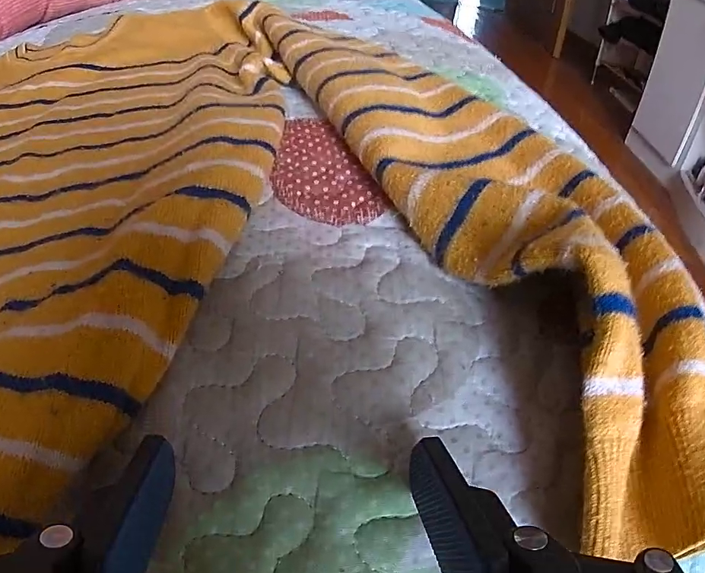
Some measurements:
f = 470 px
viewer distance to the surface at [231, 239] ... 6.6 inches.
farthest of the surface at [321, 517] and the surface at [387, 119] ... The surface at [387, 119].
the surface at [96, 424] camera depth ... 4.2 inches.
